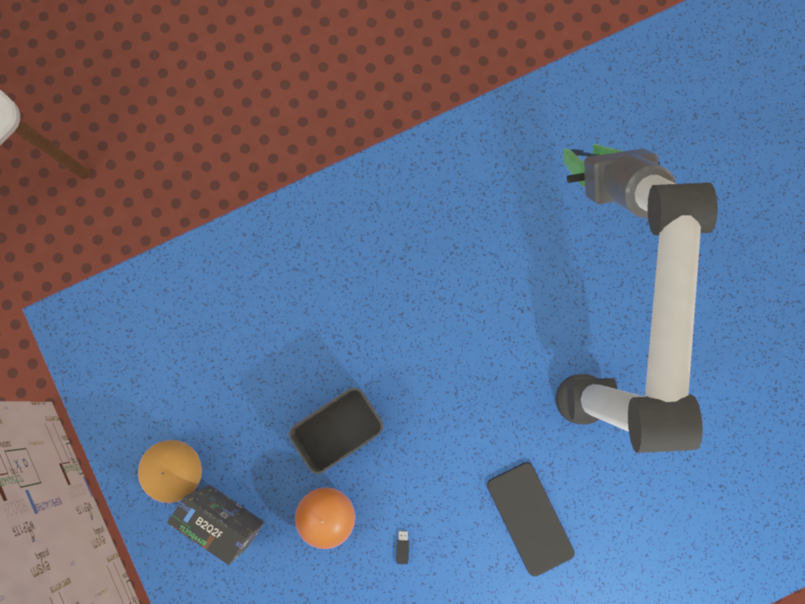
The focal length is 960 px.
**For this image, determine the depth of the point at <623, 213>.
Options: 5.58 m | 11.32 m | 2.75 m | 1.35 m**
1.35 m

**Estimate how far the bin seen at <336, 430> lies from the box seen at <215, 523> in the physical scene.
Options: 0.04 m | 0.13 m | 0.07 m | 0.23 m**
0.23 m

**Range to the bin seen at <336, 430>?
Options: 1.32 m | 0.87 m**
1.32 m

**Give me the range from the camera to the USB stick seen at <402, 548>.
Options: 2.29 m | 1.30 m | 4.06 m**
1.30 m

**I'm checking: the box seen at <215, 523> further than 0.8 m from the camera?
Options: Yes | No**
Yes

